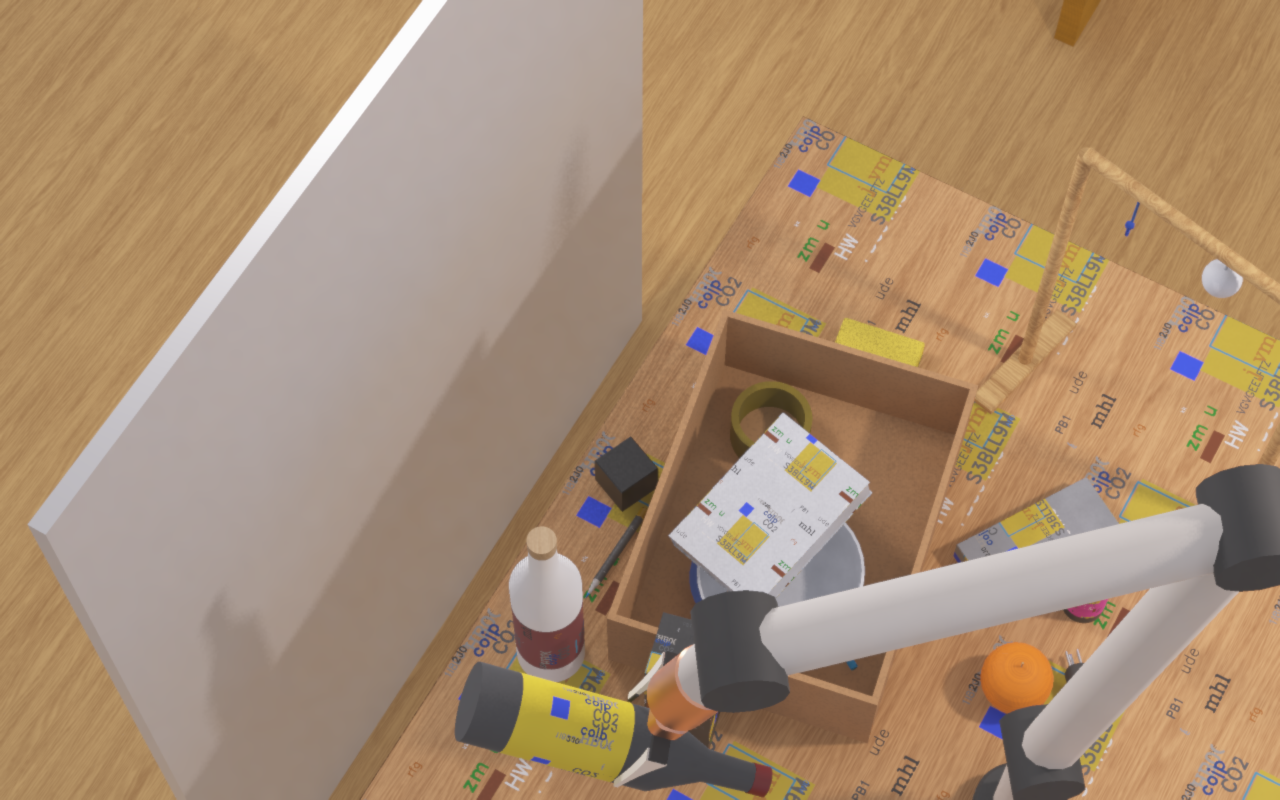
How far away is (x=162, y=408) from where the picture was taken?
2267 millimetres

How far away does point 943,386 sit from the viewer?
8.903 feet

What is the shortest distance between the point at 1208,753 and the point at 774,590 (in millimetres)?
507

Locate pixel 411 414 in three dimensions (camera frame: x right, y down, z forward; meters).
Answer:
(-0.278, 0.018, 2.937)

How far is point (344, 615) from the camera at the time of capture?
10.050ft

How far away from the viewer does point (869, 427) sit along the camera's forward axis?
2808 mm

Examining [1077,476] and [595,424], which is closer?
[1077,476]

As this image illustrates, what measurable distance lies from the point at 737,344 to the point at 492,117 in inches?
15.13

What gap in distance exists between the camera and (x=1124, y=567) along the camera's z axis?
1.942 metres

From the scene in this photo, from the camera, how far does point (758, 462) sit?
104.24 inches

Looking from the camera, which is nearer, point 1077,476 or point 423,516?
point 1077,476

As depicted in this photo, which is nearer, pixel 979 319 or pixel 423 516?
pixel 979 319

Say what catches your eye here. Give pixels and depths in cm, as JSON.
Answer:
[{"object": "bottle", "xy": [586, 733], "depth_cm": 221.8}, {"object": "book", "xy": [771, 511], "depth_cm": 262.4}]

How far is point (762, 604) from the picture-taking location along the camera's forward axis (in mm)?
2000

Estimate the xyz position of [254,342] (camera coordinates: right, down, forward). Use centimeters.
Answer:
(-38.2, -5.7, 239.4)

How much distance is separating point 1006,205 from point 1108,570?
1.952 m

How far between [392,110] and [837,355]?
608mm

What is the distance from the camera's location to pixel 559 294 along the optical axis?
3269 mm
